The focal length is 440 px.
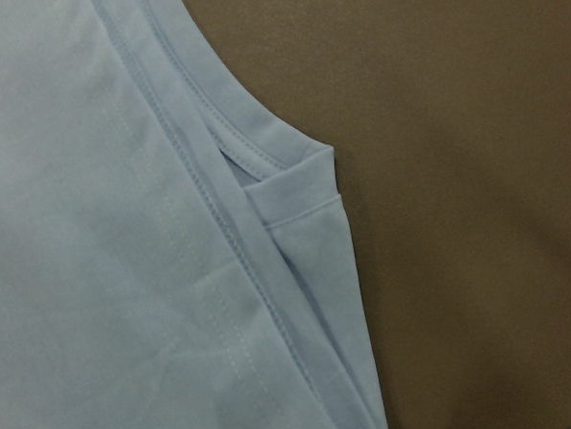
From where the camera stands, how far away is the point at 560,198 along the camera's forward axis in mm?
153

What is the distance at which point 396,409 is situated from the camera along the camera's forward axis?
152 millimetres

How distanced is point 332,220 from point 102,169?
0.097 metres

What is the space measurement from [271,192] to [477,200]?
0.074m

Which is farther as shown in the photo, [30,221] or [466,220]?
[30,221]

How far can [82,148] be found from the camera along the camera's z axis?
0.614 ft

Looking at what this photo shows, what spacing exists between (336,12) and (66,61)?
0.120 m

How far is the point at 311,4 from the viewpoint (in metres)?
0.184

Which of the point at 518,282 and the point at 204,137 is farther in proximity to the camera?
the point at 204,137

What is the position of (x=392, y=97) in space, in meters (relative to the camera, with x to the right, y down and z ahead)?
(0.041, -0.045, 0.171)

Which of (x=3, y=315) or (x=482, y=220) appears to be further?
(x=3, y=315)

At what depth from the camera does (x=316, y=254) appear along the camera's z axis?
16.2cm

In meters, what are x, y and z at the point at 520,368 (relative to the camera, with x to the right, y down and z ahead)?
(0.078, 0.051, 0.147)

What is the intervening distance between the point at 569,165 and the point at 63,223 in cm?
19.3

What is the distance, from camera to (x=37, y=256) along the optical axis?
0.183m

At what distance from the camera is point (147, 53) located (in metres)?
0.190

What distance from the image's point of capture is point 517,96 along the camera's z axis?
16.2 centimetres

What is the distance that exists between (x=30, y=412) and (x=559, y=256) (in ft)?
0.669

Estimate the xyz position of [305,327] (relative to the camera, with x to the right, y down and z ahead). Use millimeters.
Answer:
(7, 40, 159)

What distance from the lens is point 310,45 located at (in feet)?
0.593

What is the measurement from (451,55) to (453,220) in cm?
6.4
